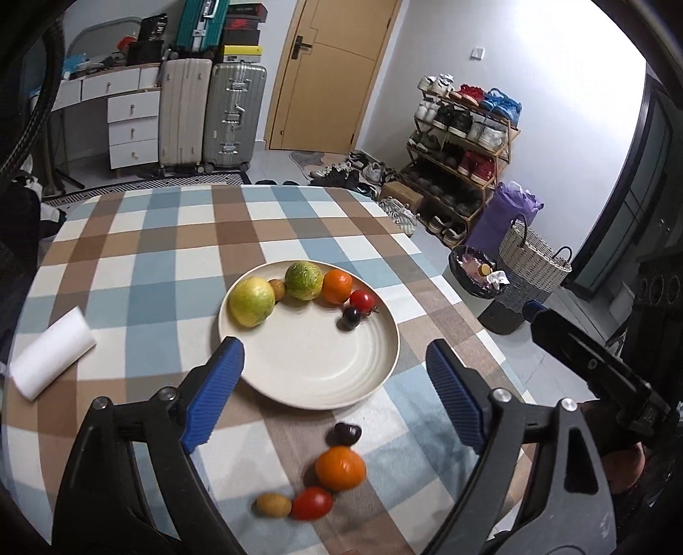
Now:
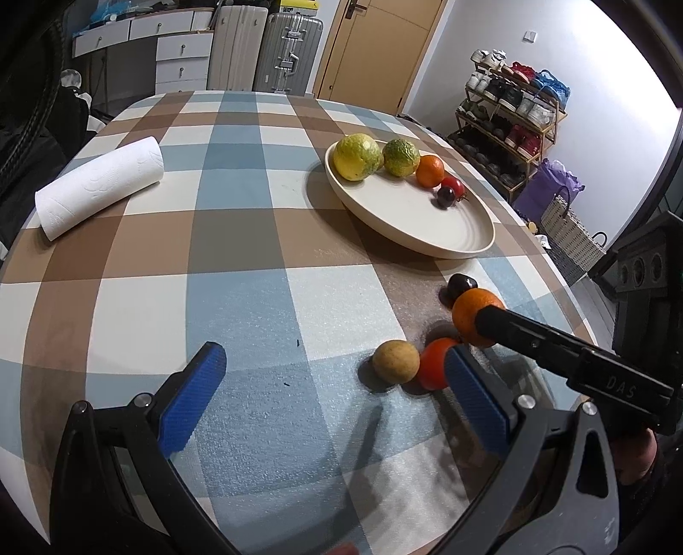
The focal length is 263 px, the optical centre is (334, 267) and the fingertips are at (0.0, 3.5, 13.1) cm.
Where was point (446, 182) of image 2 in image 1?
[354, 297]
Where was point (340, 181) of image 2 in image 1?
[237, 330]
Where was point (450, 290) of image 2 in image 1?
[334, 437]
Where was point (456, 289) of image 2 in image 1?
[339, 437]
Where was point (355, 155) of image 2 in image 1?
[247, 305]
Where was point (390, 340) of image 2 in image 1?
[267, 493]
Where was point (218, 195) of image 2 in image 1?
[140, 361]
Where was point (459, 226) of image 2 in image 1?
[364, 347]
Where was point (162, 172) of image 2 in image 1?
[95, 340]
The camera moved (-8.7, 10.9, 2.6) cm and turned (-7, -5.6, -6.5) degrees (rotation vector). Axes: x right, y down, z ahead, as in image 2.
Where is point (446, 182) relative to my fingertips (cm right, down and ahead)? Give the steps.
Match in image 1: (354, 297)
Lens distortion: too large to triangulate
Depth by eye ≈ 29.1 cm
Right of the camera ≈ 13.7 cm
Down from the camera ≈ -10.5 cm
From the fingertips = (right, down, depth) − fingertips = (13.7, -10.5, 29.1) − (0.0, 3.5, 13.1) = (13.7, -14.0, 16.0) cm
Would the fingertips close on that exact spot? no
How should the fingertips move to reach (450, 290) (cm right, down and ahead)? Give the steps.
Match in image 1: (334, 437)
Lens distortion: too large to triangulate
Depth by eye ≈ 19.4 cm
Right of the camera ≈ 9.2 cm
Down from the camera ≈ 1.9 cm
From the fingertips = (right, down, depth) − fingertips = (9.2, 1.9, 19.4) − (0.0, 3.5, 13.1) = (9.2, -1.6, 6.3) cm
Would the fingertips close on that exact spot? no
